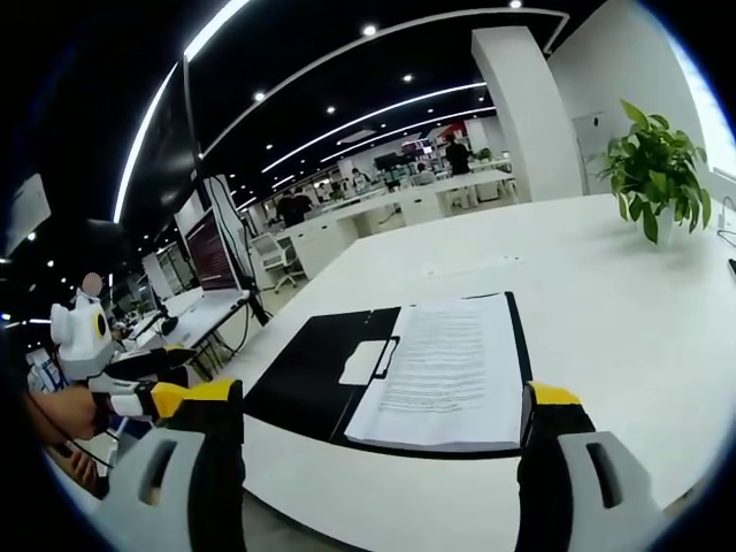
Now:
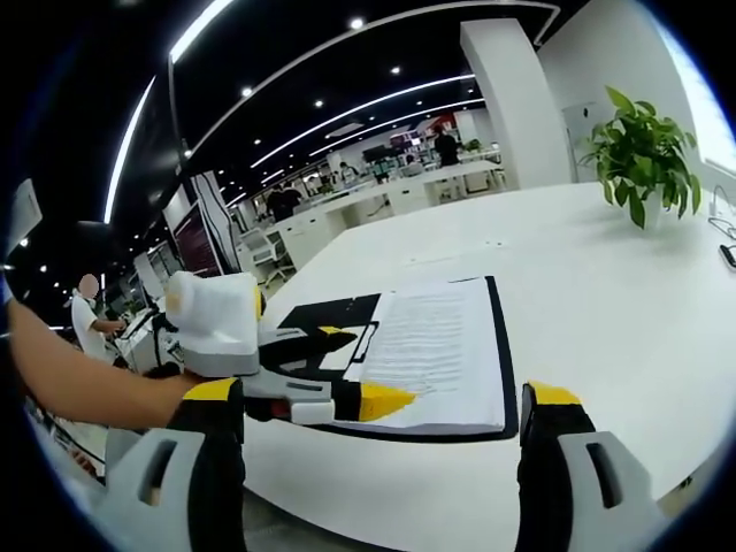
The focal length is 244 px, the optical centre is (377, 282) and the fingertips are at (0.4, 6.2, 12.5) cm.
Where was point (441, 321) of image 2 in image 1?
[463, 338]
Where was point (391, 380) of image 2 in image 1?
[415, 397]
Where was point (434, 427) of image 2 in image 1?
[460, 445]
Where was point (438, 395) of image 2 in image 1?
[463, 413]
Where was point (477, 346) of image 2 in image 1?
[500, 364]
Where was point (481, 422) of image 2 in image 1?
[506, 440]
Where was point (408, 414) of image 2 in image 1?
[434, 432]
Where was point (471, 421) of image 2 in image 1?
[496, 439]
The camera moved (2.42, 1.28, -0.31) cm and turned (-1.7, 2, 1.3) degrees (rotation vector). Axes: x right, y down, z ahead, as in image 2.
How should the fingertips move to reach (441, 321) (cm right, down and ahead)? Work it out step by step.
Same point in image 1: (463, 338)
Lens distortion: too large to triangulate
Depth ≈ 36.7 cm
Right of the camera ≈ 9.9 cm
Down from the camera ≈ 6.1 cm
Offset = (right, down, depth) - fingertips = (9.9, 6.1, 36.7) - (0.4, 6.2, 12.5) = (9.5, -0.1, 24.2) cm
Would closing now pinch that exact spot? no
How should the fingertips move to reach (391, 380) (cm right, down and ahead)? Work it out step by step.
Same point in image 1: (415, 397)
Lens distortion: too large to triangulate
Depth ≈ 29.6 cm
Right of the camera ≈ 1.8 cm
Down from the camera ≈ 12.6 cm
Offset = (right, down, depth) - fingertips = (1.8, 12.6, 29.6) - (0.4, 6.2, 12.5) = (1.4, 6.4, 17.1) cm
Would closing now pinch that exact spot? no
